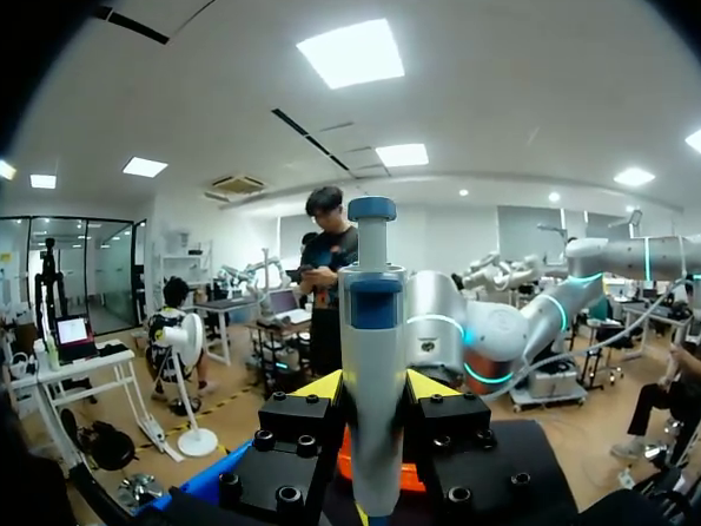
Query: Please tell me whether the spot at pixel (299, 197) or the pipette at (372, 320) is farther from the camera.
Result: the spot at pixel (299, 197)
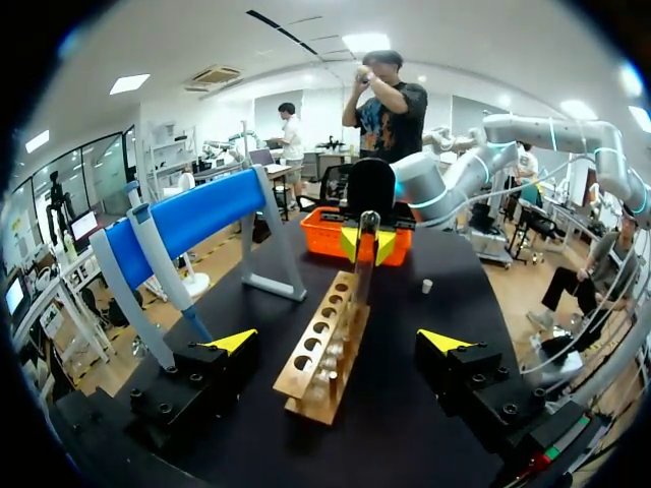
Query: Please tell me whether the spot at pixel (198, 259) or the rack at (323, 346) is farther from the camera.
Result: the spot at pixel (198, 259)
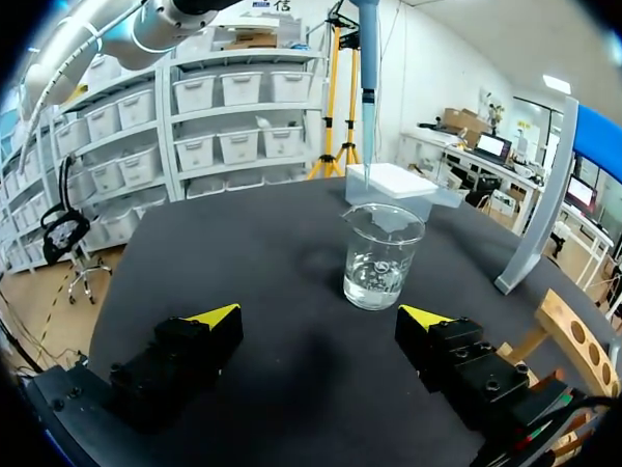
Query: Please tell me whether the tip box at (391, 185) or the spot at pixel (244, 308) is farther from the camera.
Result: the tip box at (391, 185)
